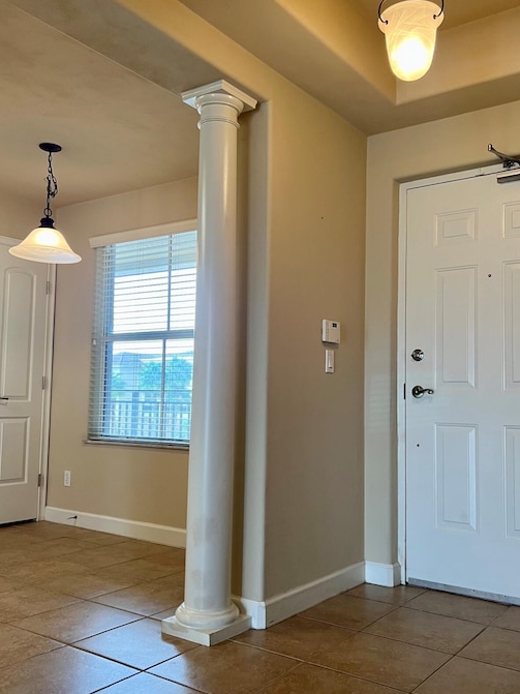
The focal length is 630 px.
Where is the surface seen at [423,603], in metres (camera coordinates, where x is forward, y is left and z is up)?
(2.90, -0.77, -1.20)

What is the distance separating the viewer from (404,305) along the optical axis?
3.30m

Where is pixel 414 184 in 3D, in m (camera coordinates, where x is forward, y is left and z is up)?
(3.33, -0.82, 0.87)

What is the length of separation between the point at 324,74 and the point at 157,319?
7.06 ft

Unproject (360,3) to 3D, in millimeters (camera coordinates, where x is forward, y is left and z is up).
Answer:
(2729, -438, 1497)

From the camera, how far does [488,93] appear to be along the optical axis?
2.88 meters

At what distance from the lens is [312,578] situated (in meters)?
2.89

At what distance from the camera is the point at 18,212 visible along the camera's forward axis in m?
4.81

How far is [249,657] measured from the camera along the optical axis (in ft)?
7.52

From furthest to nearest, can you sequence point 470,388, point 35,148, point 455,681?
point 35,148 > point 470,388 > point 455,681

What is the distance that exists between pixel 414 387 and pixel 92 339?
2.56 m

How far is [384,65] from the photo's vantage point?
116 inches

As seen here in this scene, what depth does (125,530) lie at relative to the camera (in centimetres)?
436

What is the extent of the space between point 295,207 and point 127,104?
43.1 inches

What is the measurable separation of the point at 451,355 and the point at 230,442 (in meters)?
1.27

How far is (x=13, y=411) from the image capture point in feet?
15.6

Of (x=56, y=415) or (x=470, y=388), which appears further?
(x=56, y=415)

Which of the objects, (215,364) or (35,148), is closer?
(215,364)

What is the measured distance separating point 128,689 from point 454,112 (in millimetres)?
2867

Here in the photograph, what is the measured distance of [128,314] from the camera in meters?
4.58

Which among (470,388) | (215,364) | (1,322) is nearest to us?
(215,364)

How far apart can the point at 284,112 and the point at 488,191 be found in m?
1.09

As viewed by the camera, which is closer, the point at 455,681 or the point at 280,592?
the point at 455,681
